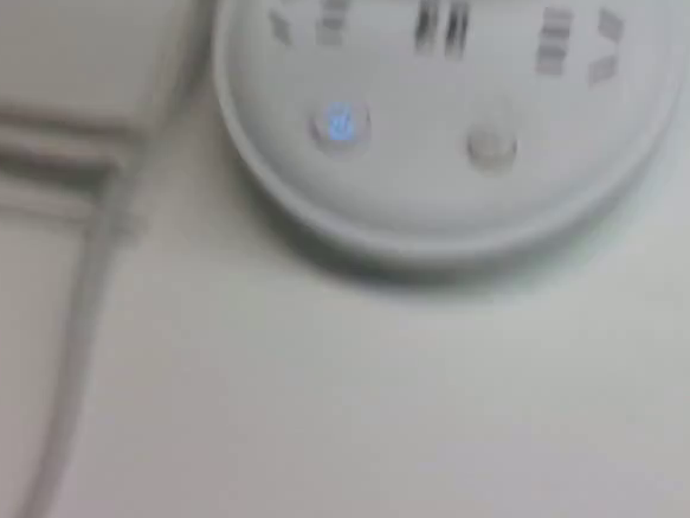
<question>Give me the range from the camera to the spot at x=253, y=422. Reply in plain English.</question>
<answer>From the viewpoint of this photo, the spot at x=253, y=422 is 31.5 cm away.</answer>
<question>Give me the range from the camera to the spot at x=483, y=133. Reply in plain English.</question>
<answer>From the viewpoint of this photo, the spot at x=483, y=133 is 29.3 cm away.</answer>
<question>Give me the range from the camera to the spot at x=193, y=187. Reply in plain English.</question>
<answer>From the viewpoint of this photo, the spot at x=193, y=187 is 34.2 cm away.</answer>
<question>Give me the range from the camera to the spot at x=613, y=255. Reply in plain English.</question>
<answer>From the viewpoint of this photo, the spot at x=613, y=255 is 31.2 cm away.</answer>
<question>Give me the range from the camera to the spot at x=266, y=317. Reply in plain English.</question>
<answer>From the viewpoint of this photo, the spot at x=266, y=317 is 32.5 cm away.</answer>
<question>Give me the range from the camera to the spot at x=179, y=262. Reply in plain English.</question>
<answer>From the viewpoint of this photo, the spot at x=179, y=262 is 33.5 cm away.</answer>
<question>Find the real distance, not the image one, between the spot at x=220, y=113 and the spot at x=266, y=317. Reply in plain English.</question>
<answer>The Euclidean distance from the spot at x=220, y=113 to the spot at x=266, y=317 measures 7.1 cm.</answer>
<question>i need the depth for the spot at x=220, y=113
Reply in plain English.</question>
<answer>The spot at x=220, y=113 lies at roughly 34.8 cm from the camera.</answer>
